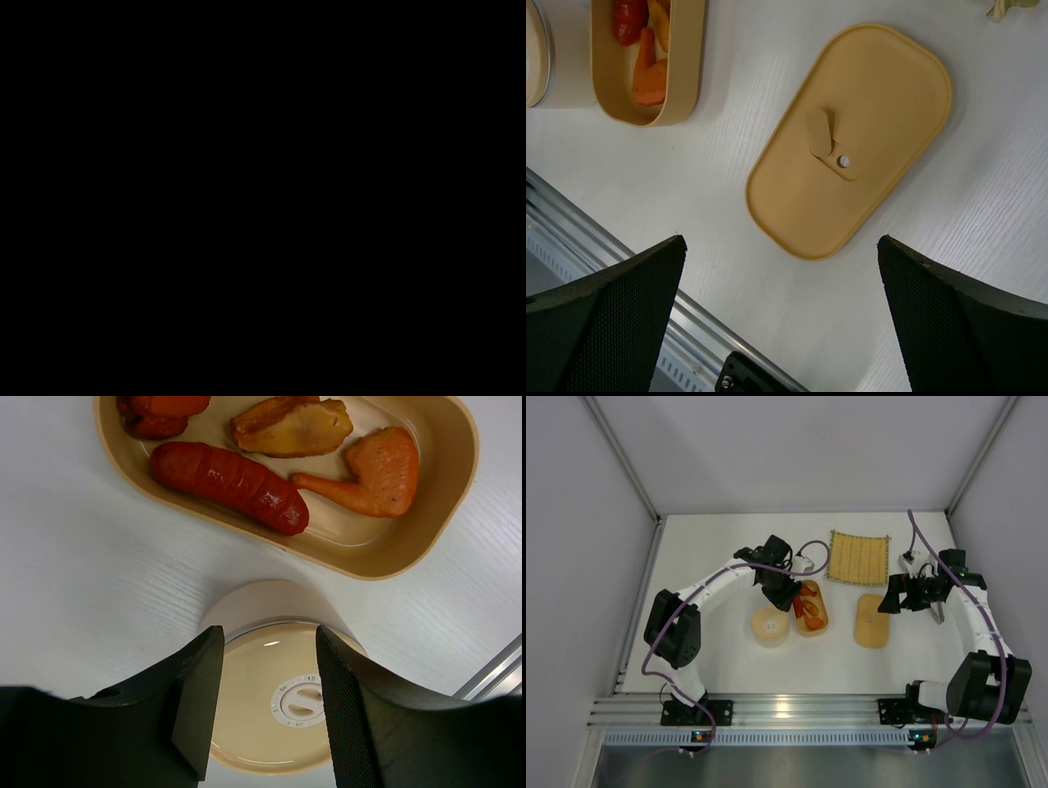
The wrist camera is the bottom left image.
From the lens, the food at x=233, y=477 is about seven inches away.
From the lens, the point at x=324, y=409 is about seven inches away.
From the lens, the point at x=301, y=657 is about seven inches away.
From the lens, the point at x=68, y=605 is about eight inches away.
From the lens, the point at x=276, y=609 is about seven inches away.
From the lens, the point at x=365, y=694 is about three inches away.
